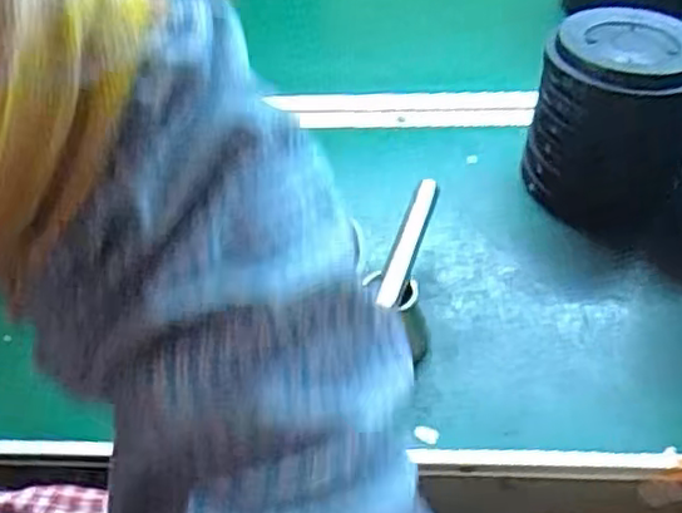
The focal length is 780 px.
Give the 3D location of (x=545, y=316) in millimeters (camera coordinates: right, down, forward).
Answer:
(152, 44, 591)

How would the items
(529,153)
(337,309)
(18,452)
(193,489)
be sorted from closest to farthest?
1. (193,489)
2. (337,309)
3. (18,452)
4. (529,153)

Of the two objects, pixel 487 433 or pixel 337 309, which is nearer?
pixel 337 309

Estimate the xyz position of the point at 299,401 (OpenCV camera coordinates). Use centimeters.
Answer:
(-1.2, 4.2, 22.7)

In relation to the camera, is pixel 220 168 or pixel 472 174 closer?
pixel 220 168

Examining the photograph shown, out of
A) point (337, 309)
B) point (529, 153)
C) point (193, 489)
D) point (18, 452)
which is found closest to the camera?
point (193, 489)

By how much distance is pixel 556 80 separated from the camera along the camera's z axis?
2.040ft

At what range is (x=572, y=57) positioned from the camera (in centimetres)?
60.2

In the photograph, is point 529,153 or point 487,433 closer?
point 487,433

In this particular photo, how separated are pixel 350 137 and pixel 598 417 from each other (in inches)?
12.77

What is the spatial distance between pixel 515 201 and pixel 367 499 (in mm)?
481

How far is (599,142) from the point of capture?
2.056 feet

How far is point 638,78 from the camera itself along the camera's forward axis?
58.8 cm

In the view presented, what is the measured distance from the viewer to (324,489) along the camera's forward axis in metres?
0.220

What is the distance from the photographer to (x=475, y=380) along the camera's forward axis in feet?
1.831

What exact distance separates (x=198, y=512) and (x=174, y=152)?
0.100 meters

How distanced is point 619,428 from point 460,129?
317 mm

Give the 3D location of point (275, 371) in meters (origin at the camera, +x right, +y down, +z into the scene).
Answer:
(-0.019, 0.033, 0.225)

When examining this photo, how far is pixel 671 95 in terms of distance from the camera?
0.587m

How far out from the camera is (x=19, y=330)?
0.579 metres

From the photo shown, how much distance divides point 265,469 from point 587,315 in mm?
427

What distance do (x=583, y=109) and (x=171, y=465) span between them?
0.496 m

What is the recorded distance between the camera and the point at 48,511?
1.345 ft
